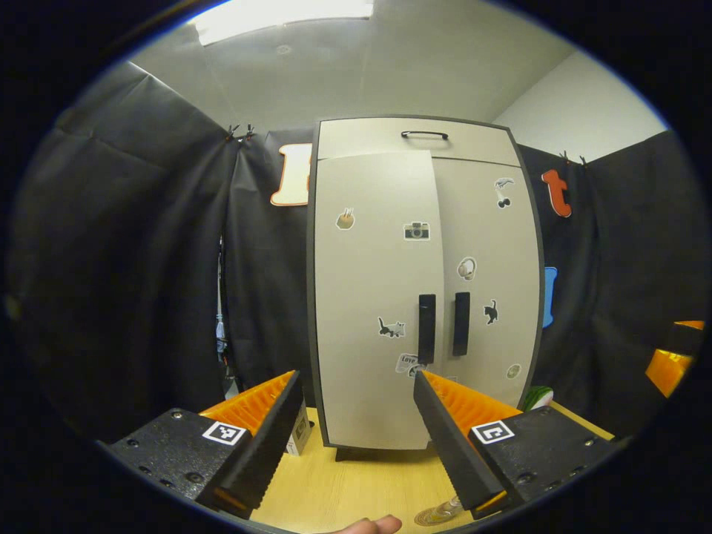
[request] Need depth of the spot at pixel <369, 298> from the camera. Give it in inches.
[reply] 15.7 inches.
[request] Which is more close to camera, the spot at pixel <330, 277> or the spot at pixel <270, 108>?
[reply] The spot at pixel <330, 277>.
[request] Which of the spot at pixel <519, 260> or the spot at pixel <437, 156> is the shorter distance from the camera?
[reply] The spot at pixel <519, 260>.
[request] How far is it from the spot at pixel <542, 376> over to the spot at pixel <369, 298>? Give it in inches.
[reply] 35.3 inches.
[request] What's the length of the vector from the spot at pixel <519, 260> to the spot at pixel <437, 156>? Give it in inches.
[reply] 11.8 inches.
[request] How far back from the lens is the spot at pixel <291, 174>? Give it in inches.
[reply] 31.2 inches.
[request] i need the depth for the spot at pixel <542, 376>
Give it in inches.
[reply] 25.3 inches.
